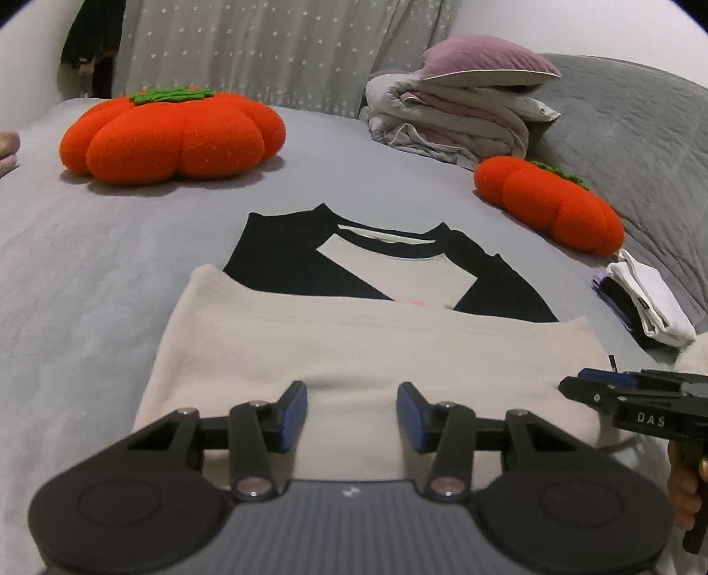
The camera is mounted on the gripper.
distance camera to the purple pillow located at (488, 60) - 66 cm.
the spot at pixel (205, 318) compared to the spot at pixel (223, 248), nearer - The spot at pixel (205, 318).
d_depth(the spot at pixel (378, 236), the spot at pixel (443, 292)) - 5 cm.
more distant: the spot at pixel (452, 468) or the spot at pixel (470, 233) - The spot at pixel (470, 233).
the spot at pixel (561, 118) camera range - 85 cm.
